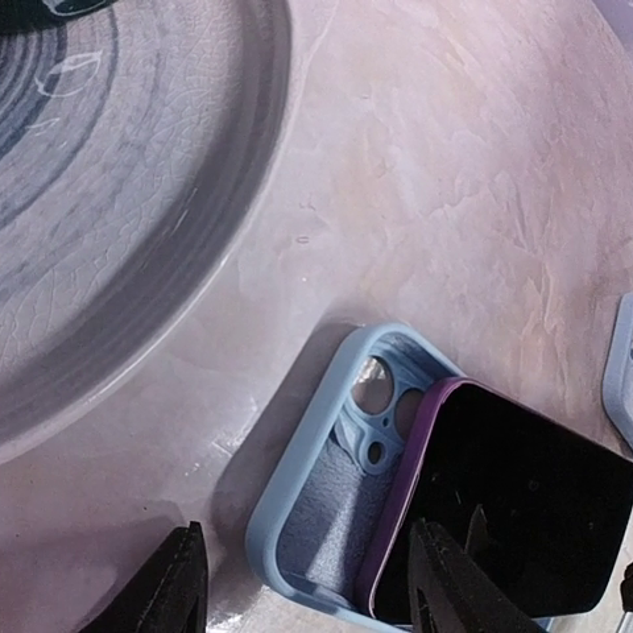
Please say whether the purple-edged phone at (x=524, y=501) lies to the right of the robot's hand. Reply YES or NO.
YES
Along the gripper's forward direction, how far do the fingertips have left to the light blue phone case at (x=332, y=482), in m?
About 0.019 meters along the axis.
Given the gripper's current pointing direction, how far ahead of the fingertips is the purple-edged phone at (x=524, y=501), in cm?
Close to 2.5 centimeters.
